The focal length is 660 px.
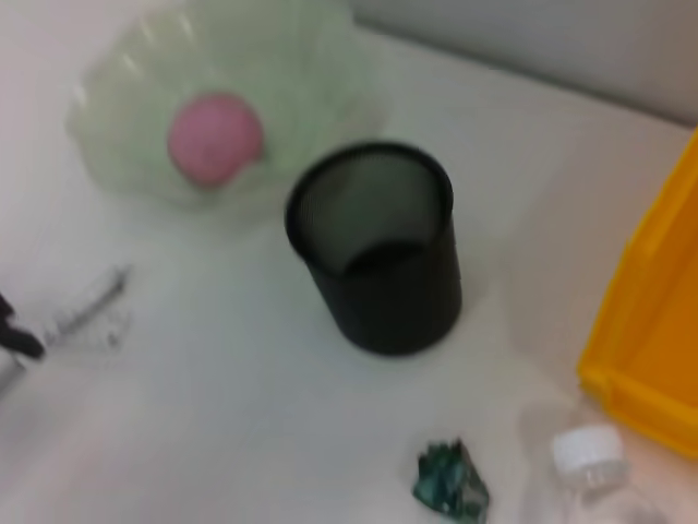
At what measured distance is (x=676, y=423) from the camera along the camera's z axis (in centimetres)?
28.6

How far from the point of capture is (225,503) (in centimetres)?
36.1

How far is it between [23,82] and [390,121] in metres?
0.361

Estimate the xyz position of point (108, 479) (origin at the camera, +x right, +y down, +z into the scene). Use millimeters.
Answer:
(-142, 124, 382)

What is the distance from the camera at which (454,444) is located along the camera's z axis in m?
0.334

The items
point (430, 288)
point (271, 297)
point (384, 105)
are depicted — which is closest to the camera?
point (430, 288)

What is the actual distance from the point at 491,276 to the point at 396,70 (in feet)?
0.669

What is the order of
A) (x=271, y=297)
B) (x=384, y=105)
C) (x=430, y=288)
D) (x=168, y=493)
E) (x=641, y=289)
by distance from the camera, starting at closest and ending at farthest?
(x=641, y=289)
(x=430, y=288)
(x=168, y=493)
(x=271, y=297)
(x=384, y=105)

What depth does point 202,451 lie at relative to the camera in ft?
1.247

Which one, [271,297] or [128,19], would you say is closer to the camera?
[271,297]

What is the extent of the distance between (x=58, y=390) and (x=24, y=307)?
7.8cm

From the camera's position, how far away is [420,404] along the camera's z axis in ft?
1.209

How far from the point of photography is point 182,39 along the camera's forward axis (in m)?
0.534

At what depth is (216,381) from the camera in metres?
0.403

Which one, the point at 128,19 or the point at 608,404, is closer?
the point at 608,404

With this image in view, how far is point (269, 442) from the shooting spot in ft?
1.230

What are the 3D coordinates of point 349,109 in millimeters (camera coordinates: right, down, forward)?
(-5, -115, 496)

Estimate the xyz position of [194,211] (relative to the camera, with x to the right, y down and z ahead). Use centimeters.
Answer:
(-11.8, -3.8, 48.2)

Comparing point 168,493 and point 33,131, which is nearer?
point 168,493

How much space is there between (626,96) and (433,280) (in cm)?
22.5

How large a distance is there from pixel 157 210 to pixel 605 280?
314 mm

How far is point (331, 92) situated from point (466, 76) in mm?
103

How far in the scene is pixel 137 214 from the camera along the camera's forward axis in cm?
49.2
